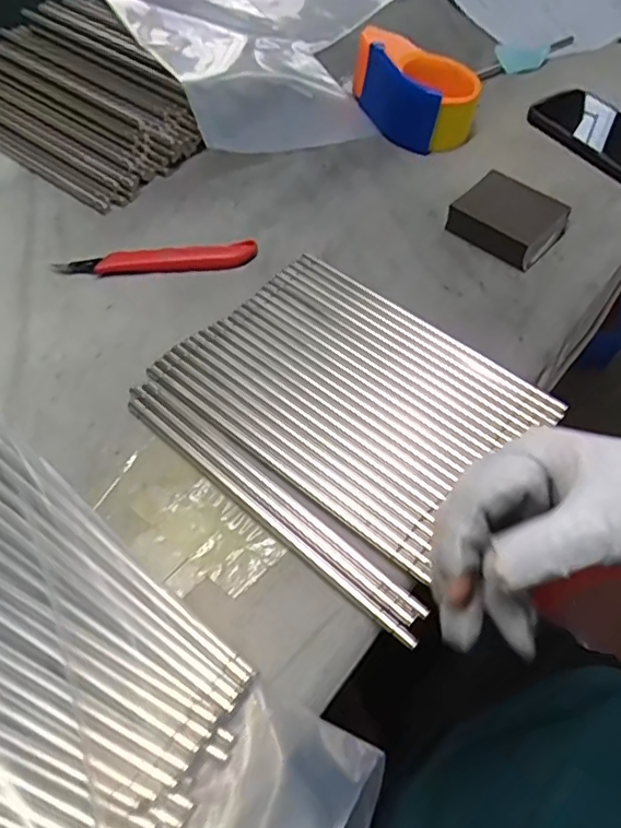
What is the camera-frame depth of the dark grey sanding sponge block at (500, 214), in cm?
51.5
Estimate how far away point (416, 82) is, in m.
0.569
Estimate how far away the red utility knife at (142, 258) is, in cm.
48.2
